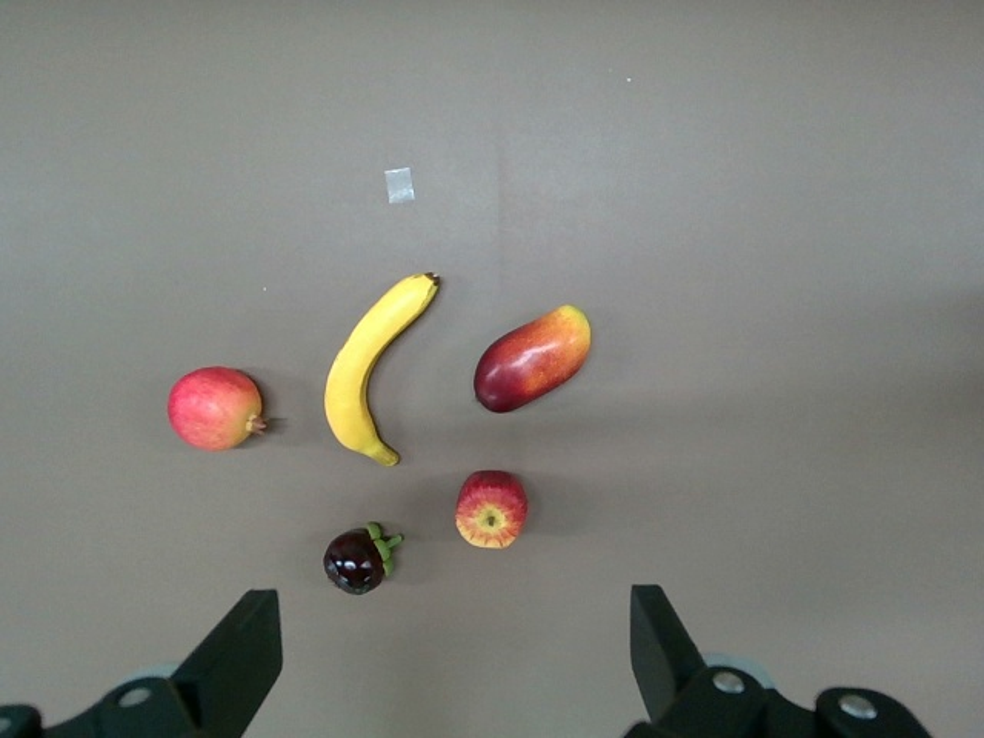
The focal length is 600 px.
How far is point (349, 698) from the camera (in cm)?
63.6
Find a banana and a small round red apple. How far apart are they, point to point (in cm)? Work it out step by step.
Banana: pixel (408, 299), depth: about 53.5 cm
Small round red apple: pixel (494, 506), depth: about 53.4 cm
Difference in the image plane: about 20.1 cm
Depth difference = 53.5 - 53.4 = 0.1 cm
Total distance = sqrt(difference in the image plane^2 + depth difference^2) = sqrt(20.1^2 + 0.1^2) = 20.1 cm
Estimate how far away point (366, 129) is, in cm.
54.5
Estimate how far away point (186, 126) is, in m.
0.547
